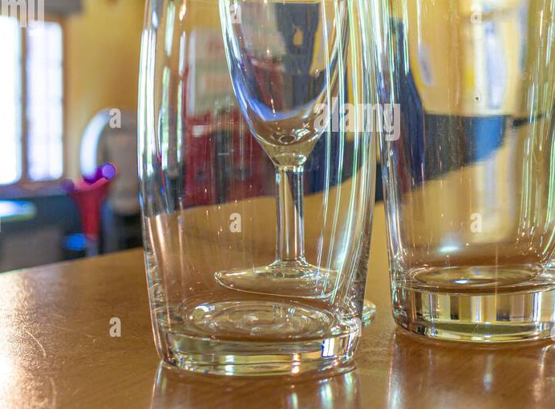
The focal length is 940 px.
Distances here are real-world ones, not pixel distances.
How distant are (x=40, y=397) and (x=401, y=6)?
0.57ft

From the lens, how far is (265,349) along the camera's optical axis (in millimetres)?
295

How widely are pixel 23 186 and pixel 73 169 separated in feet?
1.46

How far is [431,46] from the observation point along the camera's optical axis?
0.32 metres

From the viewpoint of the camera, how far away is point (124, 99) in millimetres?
6564

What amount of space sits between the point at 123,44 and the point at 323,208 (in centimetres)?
651

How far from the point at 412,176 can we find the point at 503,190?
33mm

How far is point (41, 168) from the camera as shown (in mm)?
6049

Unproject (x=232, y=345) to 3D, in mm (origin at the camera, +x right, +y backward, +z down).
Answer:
(-14, -296, 43)

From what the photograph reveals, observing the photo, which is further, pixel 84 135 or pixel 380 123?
pixel 84 135

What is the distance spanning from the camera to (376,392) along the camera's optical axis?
0.28m

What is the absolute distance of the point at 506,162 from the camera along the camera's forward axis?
0.32m

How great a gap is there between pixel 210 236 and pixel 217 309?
0.02m

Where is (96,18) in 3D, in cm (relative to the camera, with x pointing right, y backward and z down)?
(-121, -637, -125)

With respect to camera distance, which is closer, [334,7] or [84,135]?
[334,7]

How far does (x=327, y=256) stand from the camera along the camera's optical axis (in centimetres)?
31

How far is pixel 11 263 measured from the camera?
15.4 ft

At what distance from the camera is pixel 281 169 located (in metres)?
0.30

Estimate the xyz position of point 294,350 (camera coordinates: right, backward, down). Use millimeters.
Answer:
(6, -296, 45)

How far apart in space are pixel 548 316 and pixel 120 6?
255 inches

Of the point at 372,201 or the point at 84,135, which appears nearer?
the point at 372,201
